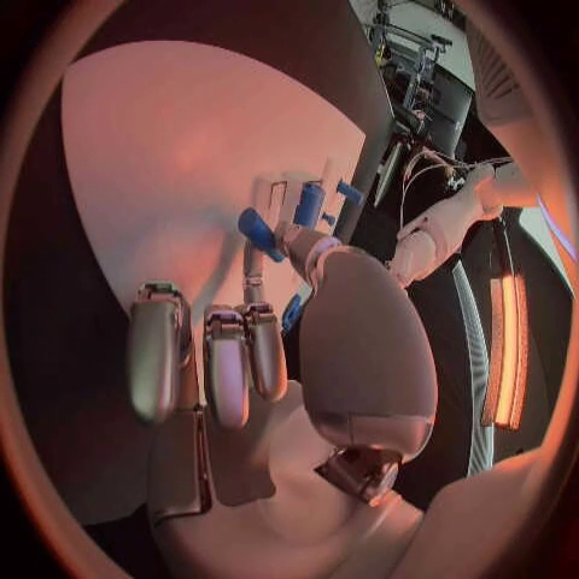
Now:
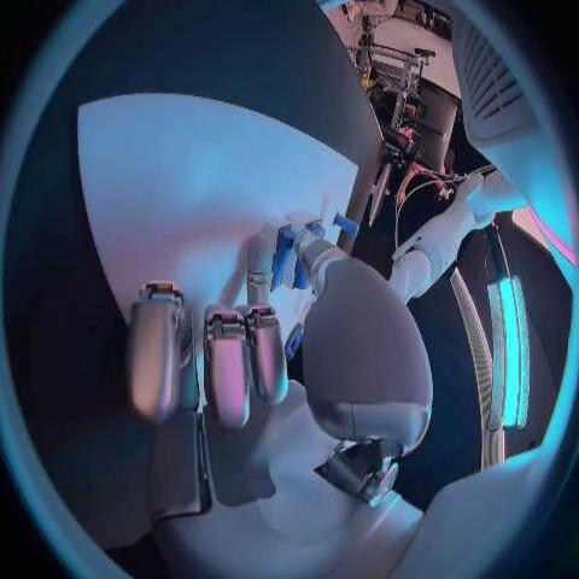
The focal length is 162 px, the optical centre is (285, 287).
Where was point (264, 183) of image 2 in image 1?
[263, 133]
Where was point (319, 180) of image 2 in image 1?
[322, 140]
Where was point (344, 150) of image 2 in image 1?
[351, 115]
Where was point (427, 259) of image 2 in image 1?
[432, 243]
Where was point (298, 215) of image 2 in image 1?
[296, 173]
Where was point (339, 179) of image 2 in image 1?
[344, 144]
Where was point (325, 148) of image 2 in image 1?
[330, 109]
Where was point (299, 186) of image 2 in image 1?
[301, 142]
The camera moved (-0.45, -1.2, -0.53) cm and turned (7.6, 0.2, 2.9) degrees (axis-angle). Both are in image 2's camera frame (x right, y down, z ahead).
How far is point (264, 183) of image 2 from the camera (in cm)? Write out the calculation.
Match in image 1: (263, 133)
Lens distortion: too large to triangulate
Estimated depth ≈ 11.1 cm
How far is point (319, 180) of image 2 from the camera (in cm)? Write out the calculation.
Match in image 1: (322, 140)
Lens distortion: too large to triangulate
Estimated depth ≈ 17.4 cm
